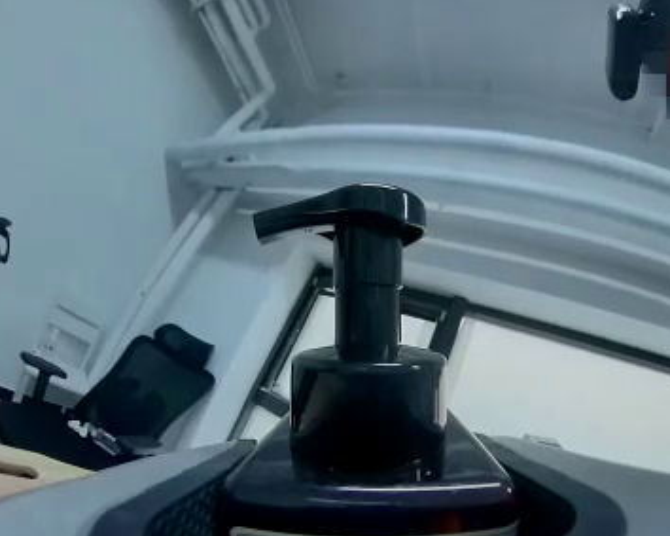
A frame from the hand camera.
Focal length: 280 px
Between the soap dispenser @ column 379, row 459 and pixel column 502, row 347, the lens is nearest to the soap dispenser @ column 379, row 459.
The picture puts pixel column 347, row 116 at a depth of 2.1m.
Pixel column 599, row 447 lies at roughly 0.8m from the camera.
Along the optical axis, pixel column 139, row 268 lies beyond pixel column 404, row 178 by 0.6m.
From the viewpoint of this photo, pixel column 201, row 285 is 1.8m away.
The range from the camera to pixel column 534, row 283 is 1.1m.
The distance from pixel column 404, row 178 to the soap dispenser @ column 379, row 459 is 1.2m.
